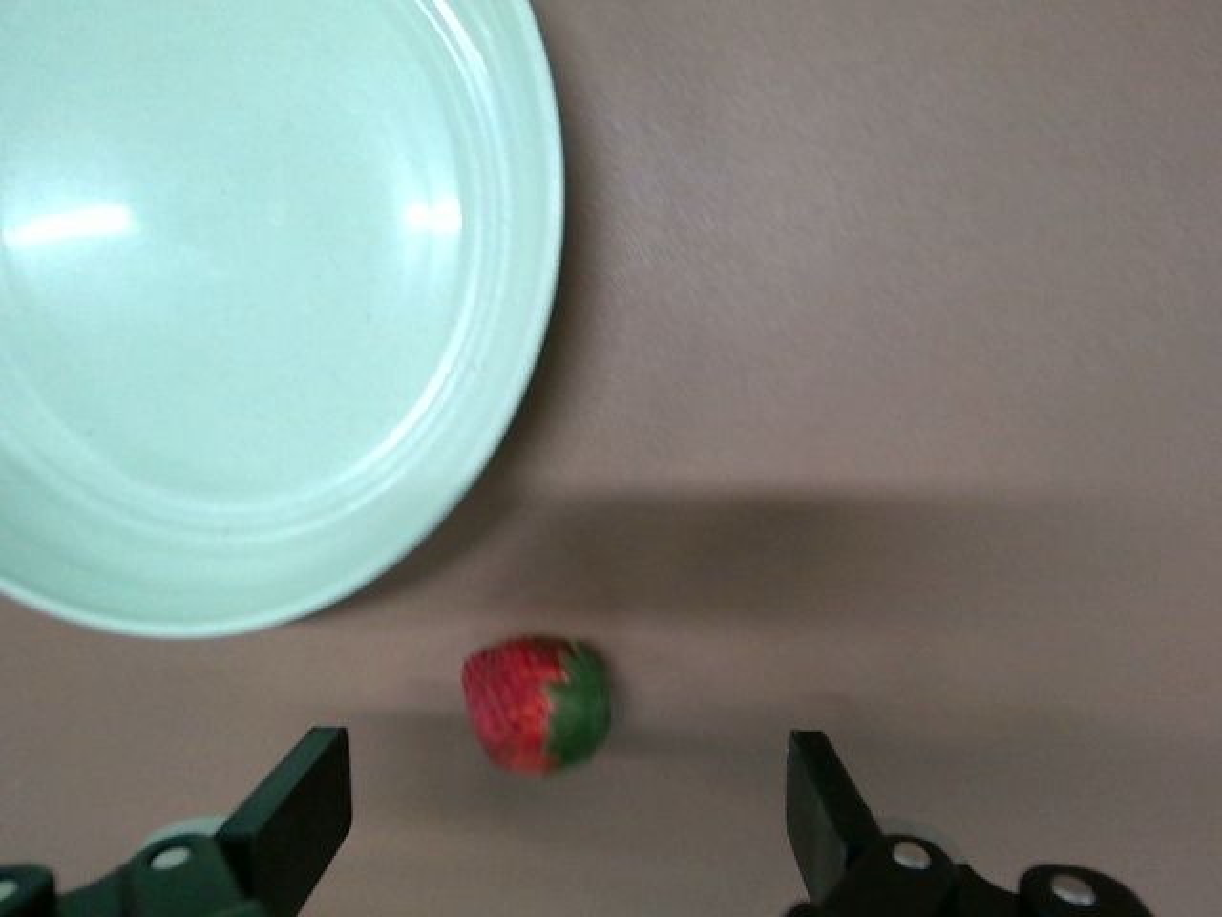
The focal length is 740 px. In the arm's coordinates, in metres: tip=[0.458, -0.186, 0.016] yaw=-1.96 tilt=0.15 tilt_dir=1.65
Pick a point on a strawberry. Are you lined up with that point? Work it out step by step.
Strawberry: at (537, 688)
Going straight down, the gripper lands at: (574, 736)
Error right in the picture ≈ -0.008 m
Error up in the picture ≈ 0.011 m
Picture right, in the arm's axes = (cos(yaw), sin(yaw)) = (cos(-1.96), sin(-1.96)) = (-0.379, -0.925)
Picture up, in the arm's axes = (-sin(yaw), cos(yaw)) = (0.925, -0.379)
Move = error right · picture right + error up · picture up = -0.008 · (-0.379, -0.925) + 0.011 · (0.925, -0.379) = (0.013, 0.003) m
Target = tip + move = (0.458, -0.186) + (0.013, 0.003) = (0.471, -0.183) m
Length of the move = √(0.013² + 0.003²) = 0.013 m
Lined up (within 0.02 m)? 0.013 < 0.02, so yes
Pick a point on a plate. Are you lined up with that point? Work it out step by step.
Plate: at (281, 211)
Going straight down, the gripper lands at: (574, 736)
Error right in the picture ≈ -0.073 m
Error up in the picture ≈ 0.122 m
Picture right, in the arm's axes = (cos(yaw), sin(yaw)) = (cos(-1.96), sin(-1.96)) = (-0.379, -0.925)
Picture up, in the arm's axes = (-sin(yaw), cos(yaw)) = (0.925, -0.379)
Move = error right · picture right + error up · picture up = -0.073 · (-0.379, -0.925) + 0.122 · (0.925, -0.379) = (0.141, 0.021) m
Target = tip + move = (0.458, -0.186) + (0.141, 0.021) = (0.599, -0.165) m
Length of the move = √(0.141² + 0.021²) = 0.143 m
Lined up (within 0.02 m)? 0.143 ≥ 0.02, so no
